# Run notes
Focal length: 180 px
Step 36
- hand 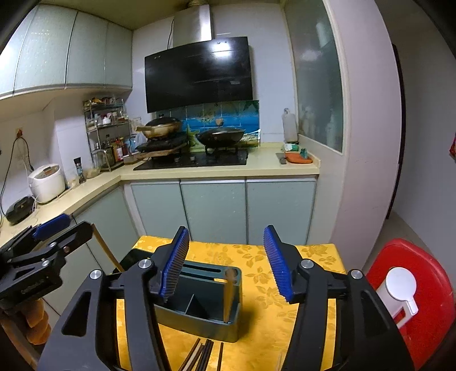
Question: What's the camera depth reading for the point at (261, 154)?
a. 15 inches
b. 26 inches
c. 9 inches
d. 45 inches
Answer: d.

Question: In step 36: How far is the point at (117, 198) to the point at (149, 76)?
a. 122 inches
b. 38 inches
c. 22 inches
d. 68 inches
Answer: b.

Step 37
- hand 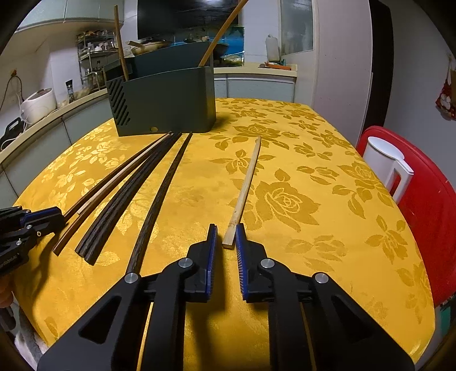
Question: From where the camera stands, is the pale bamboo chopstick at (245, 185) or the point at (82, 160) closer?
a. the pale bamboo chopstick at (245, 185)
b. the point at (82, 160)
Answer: a.

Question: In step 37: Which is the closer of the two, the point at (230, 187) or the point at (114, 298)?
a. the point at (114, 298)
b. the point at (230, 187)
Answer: a.

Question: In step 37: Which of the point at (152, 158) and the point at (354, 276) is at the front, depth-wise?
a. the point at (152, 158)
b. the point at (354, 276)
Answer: b.

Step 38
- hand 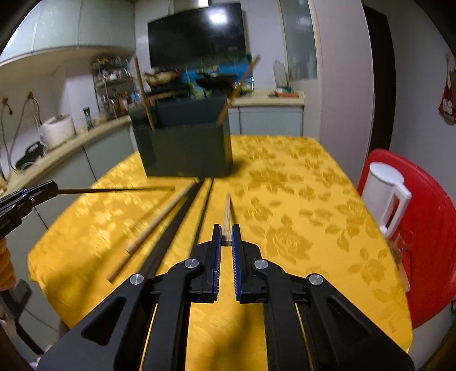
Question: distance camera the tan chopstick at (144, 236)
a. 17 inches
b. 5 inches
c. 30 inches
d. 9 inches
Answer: d.

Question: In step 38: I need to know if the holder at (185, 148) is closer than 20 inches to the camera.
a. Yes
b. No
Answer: a.

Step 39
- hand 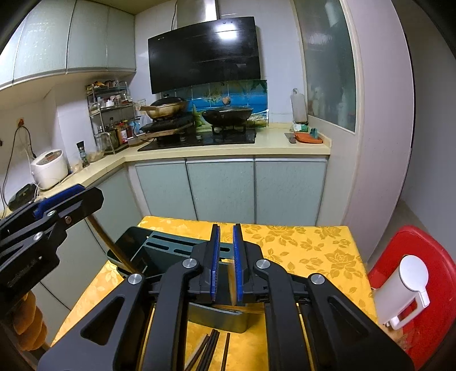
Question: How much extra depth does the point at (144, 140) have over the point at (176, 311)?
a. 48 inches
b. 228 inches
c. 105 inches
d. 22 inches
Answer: a.

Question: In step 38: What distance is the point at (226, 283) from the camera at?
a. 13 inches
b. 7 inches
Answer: b.

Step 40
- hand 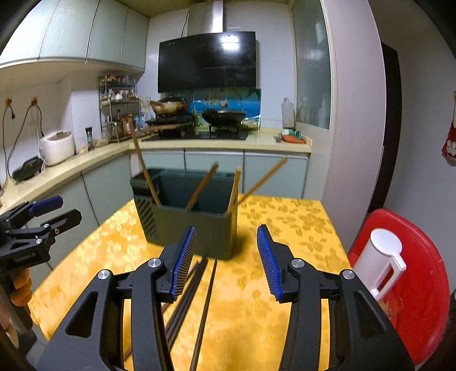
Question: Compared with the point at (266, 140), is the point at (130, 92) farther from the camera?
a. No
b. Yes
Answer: b.

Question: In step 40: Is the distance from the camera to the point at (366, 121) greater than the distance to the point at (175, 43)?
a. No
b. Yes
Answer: a.

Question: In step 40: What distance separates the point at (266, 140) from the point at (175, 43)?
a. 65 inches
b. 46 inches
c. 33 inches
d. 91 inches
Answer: b.

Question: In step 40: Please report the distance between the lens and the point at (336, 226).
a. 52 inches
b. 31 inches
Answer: b.

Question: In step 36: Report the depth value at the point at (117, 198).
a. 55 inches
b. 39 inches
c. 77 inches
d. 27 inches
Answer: b.

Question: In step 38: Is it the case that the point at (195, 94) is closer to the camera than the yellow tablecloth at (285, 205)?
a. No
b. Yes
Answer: a.

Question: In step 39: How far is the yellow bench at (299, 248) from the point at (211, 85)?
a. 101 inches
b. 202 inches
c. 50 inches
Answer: c.

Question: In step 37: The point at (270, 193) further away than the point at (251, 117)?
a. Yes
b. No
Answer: b.

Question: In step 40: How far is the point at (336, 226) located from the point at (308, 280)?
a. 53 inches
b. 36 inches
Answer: b.

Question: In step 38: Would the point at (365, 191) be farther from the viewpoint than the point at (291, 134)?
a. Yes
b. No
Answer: b.

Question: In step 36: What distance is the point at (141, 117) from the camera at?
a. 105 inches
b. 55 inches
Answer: b.

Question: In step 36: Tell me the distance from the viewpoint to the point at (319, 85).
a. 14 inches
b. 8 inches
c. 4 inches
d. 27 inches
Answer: d.

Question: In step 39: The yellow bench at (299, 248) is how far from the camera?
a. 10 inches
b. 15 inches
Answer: b.

